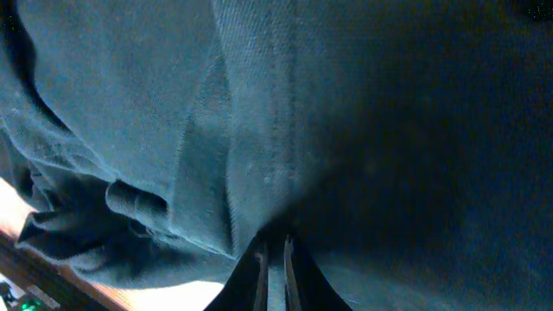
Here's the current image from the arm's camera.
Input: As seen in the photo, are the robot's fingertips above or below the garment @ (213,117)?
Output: below
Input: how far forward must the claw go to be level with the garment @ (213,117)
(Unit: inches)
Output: 0.9
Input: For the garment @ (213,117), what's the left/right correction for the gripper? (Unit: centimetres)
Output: 2.1 to the left
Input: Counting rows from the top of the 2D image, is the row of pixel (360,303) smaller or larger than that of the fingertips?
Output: larger
